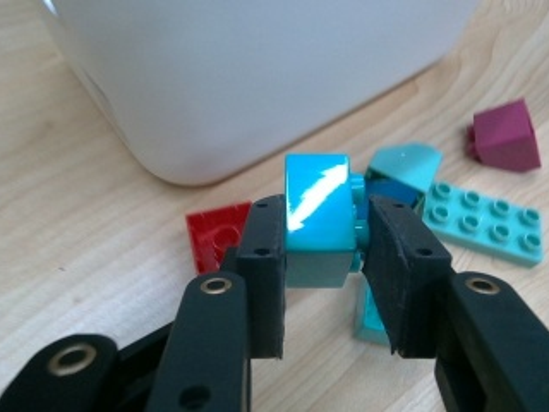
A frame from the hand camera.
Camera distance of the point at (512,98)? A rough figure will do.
The camera is 261 mm from the point at (512,98).

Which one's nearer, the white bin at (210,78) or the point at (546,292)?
The white bin at (210,78), I think.

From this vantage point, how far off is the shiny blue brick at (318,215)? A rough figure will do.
Around 100 mm.

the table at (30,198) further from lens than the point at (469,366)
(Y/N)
Y.

